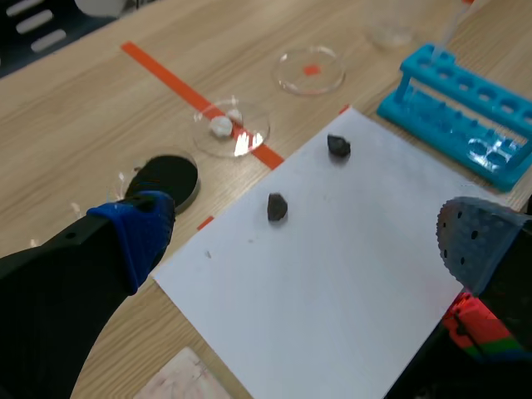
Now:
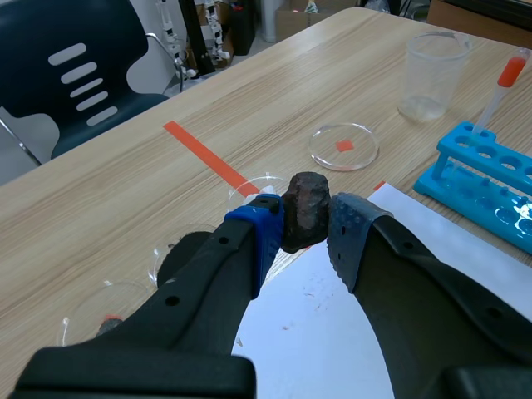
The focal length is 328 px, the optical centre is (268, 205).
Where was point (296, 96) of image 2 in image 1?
[263, 17]
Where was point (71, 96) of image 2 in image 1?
[8, 13]
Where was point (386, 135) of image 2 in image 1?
[352, 60]
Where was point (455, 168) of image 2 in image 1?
[416, 90]
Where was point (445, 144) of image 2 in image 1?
[407, 65]
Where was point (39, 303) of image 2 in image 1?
[3, 227]
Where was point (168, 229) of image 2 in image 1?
[133, 153]
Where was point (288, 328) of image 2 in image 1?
[255, 241]
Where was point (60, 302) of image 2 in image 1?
[25, 225]
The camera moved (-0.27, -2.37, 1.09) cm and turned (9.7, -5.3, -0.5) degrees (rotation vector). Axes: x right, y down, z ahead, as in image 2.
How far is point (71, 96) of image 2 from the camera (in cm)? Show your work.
In image 1: (8, 13)
Lens distortion: small
With the camera's turn undone = (8, 13) rotated by (-9.7, 5.3, 0.5) degrees = (72, 89)
Parallax in y = 89 − 96 = -7 px, too small to triangulate
Estimated depth ≈ 92.6 cm
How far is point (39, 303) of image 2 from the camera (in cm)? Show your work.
In image 1: (3, 227)
Lens distortion: small
With the camera's turn undone = (3, 227) rotated by (-9.7, 5.3, 0.5) degrees = (44, 278)
Parallax in y = 278 − 303 = -25 px
Pixels from centre = 278 − 205 = 73 px
Depth = (focal length × move down − pixels from centre × move ahead) ÷ parallax = (328 × (-2.37) − 73 × 1.09) ÷ (-25) = (-777.36 − 79.57) ÷ (-25) = -856.93 ÷ (-25) = 34.3 cm
